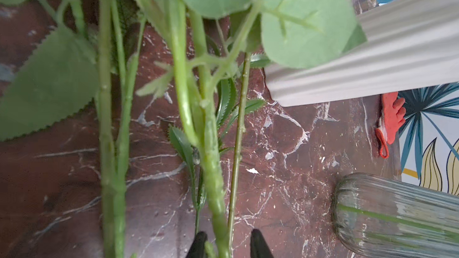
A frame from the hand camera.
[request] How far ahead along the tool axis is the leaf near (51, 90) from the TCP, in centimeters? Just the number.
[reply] 3
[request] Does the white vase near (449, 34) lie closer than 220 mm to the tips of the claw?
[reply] yes
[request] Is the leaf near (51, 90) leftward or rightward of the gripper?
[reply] left
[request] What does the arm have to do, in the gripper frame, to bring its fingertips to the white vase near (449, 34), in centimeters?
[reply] 12 right, 7 up and 6 forward
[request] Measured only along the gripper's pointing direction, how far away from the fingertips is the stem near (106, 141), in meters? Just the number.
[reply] 0.03
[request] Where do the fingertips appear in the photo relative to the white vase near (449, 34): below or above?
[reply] below
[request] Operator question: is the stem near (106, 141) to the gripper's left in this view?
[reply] yes
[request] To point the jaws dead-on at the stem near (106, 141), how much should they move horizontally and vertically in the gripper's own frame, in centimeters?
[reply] 6 left and 3 up
